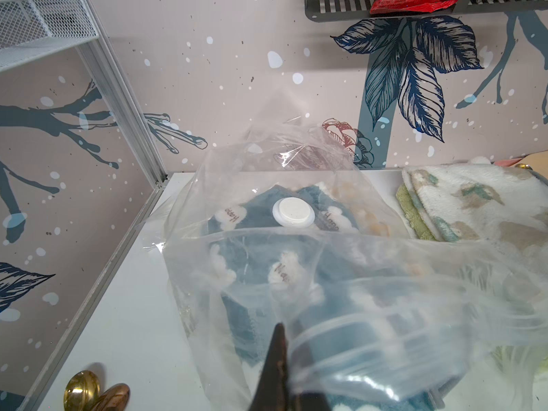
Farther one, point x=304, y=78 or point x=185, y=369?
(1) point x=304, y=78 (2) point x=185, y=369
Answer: 1
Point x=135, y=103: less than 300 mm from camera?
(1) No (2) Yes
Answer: 1
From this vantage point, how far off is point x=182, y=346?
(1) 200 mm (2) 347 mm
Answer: 2
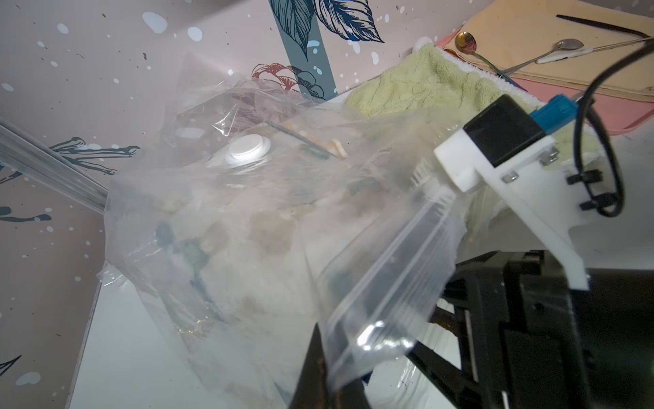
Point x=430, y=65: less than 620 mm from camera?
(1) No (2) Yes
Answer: 2
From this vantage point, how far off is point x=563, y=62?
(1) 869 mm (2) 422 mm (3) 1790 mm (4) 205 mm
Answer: 2
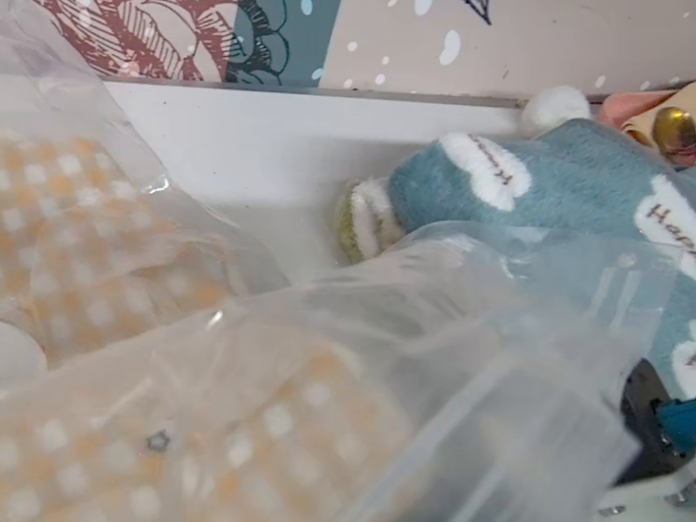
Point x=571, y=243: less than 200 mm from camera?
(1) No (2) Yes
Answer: 1
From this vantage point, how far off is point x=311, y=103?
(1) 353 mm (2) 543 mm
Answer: 2
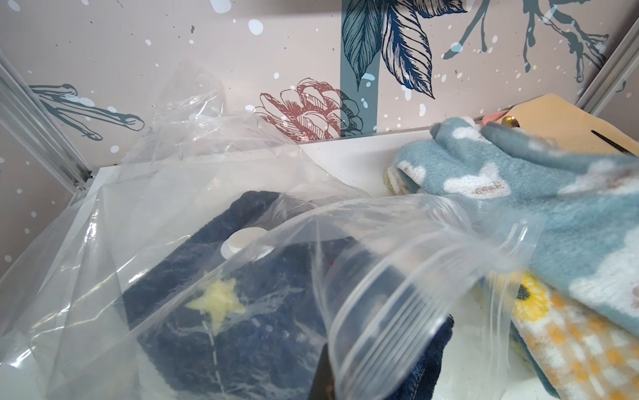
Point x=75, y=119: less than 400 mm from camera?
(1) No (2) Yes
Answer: 1
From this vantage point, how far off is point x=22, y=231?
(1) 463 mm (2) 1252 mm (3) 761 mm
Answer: 1
